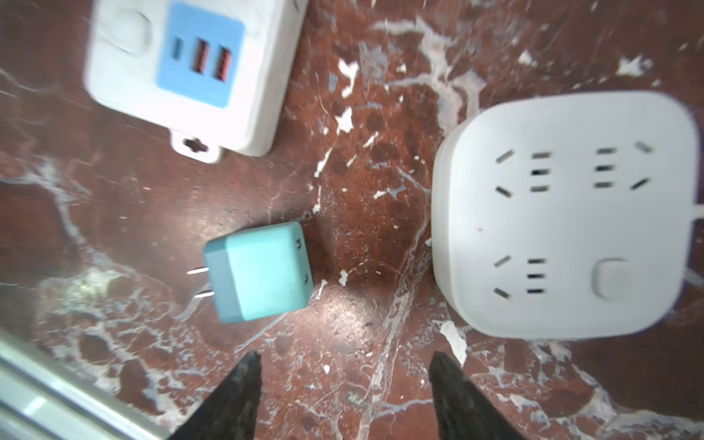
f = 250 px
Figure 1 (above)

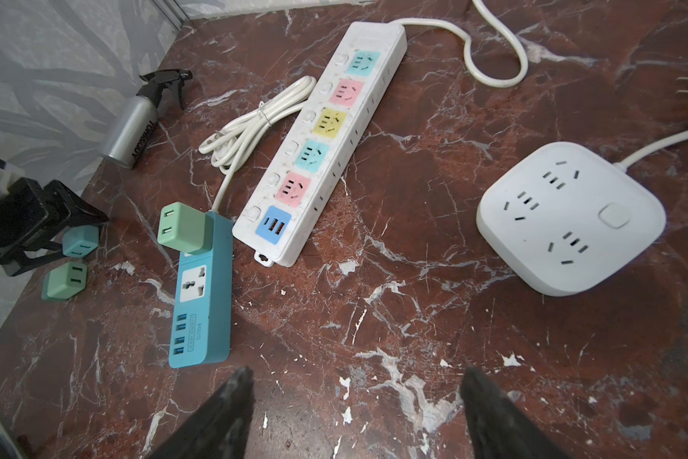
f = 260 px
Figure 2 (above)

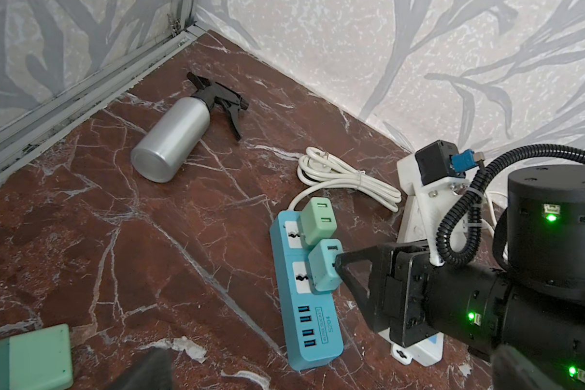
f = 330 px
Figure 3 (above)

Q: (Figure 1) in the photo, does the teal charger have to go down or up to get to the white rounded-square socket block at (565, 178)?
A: Up.
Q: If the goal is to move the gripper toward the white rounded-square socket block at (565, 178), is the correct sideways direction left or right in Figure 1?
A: Right.
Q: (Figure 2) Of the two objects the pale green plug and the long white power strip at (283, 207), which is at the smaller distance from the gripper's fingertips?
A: The long white power strip.
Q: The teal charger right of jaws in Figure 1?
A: No.
